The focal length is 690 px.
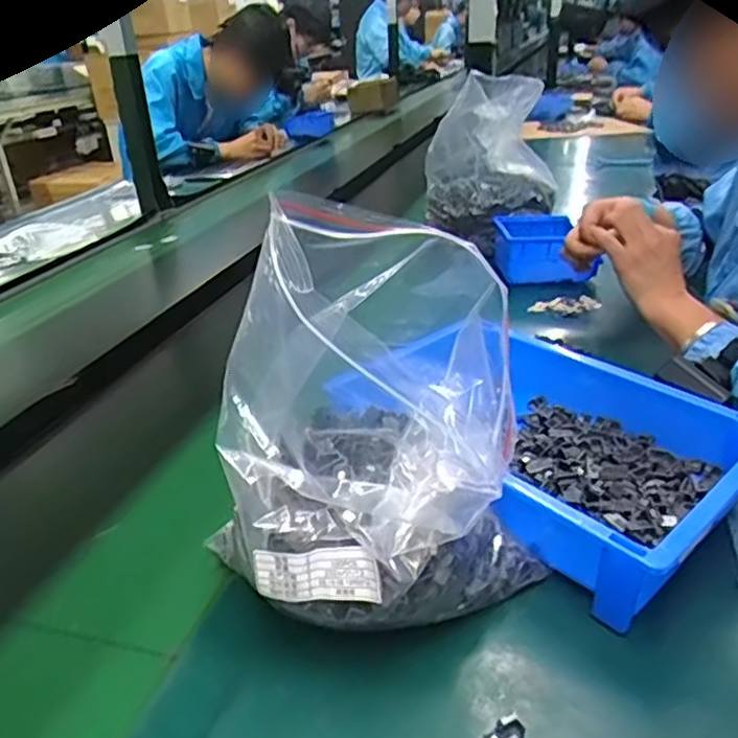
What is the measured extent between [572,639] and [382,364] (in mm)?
220

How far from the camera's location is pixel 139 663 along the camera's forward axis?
442mm

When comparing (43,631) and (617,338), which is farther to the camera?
(617,338)

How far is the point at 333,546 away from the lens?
1.246 feet

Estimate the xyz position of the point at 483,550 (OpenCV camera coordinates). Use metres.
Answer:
(0.075, 0.119, 0.452)

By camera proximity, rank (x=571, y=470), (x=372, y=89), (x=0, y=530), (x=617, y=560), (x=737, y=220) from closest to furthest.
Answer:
(x=617, y=560), (x=571, y=470), (x=0, y=530), (x=737, y=220), (x=372, y=89)

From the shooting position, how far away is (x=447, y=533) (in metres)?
0.394

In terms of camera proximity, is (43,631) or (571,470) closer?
(43,631)

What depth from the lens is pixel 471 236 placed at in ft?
3.618

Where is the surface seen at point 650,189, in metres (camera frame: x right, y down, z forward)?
(0.624, -0.397, 1.519)

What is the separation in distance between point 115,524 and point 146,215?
1016mm

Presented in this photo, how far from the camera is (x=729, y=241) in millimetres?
799

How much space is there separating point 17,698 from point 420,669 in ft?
0.826

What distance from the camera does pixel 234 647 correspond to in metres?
0.433

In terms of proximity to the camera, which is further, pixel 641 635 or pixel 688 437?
pixel 688 437

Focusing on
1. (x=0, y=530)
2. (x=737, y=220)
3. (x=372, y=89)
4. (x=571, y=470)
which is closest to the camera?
(x=571, y=470)

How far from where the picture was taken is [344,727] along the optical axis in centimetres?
38.1

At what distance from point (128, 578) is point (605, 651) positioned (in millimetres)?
335

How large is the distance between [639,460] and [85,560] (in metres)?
0.453

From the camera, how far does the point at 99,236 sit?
1.324 m

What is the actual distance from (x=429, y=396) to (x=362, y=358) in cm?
5.7

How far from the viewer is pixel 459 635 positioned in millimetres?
451

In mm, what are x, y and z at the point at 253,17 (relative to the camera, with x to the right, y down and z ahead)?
(-319, -971, 1894)
